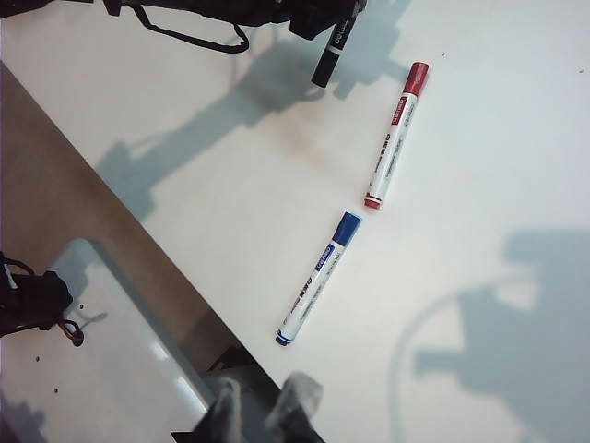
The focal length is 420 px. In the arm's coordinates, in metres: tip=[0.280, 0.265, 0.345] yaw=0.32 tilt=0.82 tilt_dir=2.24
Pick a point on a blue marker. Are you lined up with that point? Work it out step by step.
Blue marker: at (318, 279)
Where the gripper would land if it went straight down: (411, 328)
Gap right in the picture: about -0.085 m
Gap up in the picture: about 0.044 m
Picture right, in the arm's axes = (cos(yaw), sin(yaw)) = (cos(0.32), sin(0.32)) = (0.949, 0.315)
Picture up, in the arm's axes = (-sin(yaw), cos(yaw)) = (-0.315, 0.949)
Move = gap right * picture right + gap up * picture up = -0.085 * (0.949, 0.315) + 0.044 * (-0.315, 0.949) = (-0.095, 0.015) m
New position = tip + move = (0.280, 0.265) + (-0.095, 0.015) = (0.185, 0.280) m
Length of the move = sqrt((-0.095)^2 + 0.015^2) = 0.096 m
Lined up (within 0.02 m)? 0.096 >= 0.02, so no
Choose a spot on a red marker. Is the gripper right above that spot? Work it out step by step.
Red marker: at (395, 137)
Where the gripper would land if it went straight down: (411, 328)
Gap right in the picture: about -0.006 m
Gap up in the picture: about 0.175 m
Picture right, in the arm's axes = (cos(yaw), sin(yaw)) = (cos(0.32), sin(0.32)) = (0.949, 0.315)
Picture up, in the arm's axes = (-sin(yaw), cos(yaw)) = (-0.315, 0.949)
Move = gap right * picture right + gap up * picture up = -0.006 * (0.949, 0.315) + 0.175 * (-0.315, 0.949) = (-0.061, 0.164) m
New position = tip + move = (0.280, 0.265) + (-0.061, 0.164) = (0.219, 0.429) m
Length of the move = sqrt((-0.061)^2 + 0.164^2) = 0.175 m
Lined up (within 0.02 m)? 0.175 >= 0.02, so no
